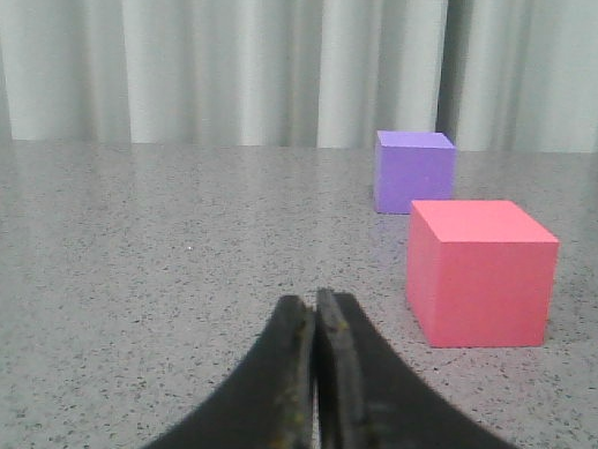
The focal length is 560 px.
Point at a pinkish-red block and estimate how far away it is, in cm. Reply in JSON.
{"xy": [480, 256], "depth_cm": 27.9}
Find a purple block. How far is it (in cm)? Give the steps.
Pixel: (413, 162)
Edges: (376, 171), (453, 174)
Span in the image = √((453 − 376)² + (174 − 171)²) = 77 px
Real span ≈ 6.4 cm
Depth = focal length × real span ÷ span in the image = 560 × 6.4 ÷ 77 = 46.5 cm
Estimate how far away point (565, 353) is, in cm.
29.4
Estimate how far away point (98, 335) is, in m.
0.30
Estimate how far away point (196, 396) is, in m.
0.25
